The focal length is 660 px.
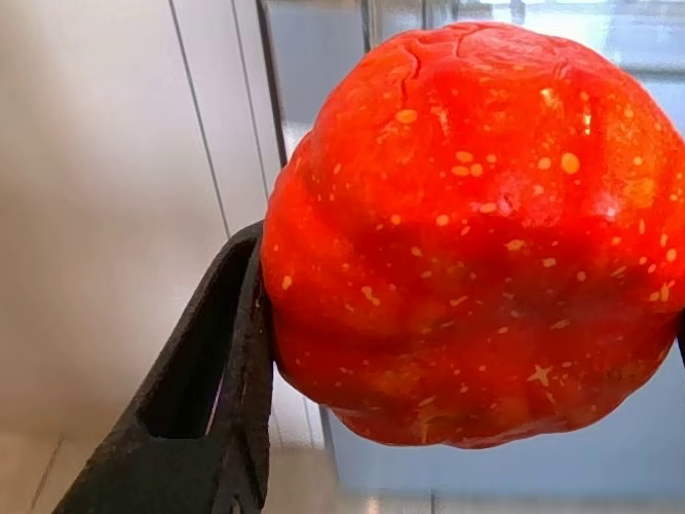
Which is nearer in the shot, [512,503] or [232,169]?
[232,169]

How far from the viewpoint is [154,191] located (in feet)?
2.33

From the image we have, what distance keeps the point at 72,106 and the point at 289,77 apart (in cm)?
25.1

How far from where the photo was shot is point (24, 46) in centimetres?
60.4

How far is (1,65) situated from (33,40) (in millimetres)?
46

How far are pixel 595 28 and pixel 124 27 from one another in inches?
14.98

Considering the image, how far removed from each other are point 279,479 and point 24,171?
592 mm

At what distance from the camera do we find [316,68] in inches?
19.47

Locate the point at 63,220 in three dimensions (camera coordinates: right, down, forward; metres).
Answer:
(-0.297, -0.040, 0.753)

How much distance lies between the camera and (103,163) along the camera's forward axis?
69.1 cm

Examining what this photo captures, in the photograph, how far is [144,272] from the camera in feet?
2.63

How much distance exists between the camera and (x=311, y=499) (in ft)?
3.37

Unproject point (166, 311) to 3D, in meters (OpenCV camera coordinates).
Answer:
(-0.213, 0.067, 0.849)

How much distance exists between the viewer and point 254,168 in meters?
0.68

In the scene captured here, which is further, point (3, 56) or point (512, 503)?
point (512, 503)

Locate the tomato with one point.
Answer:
(482, 240)

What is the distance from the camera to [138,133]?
658 mm
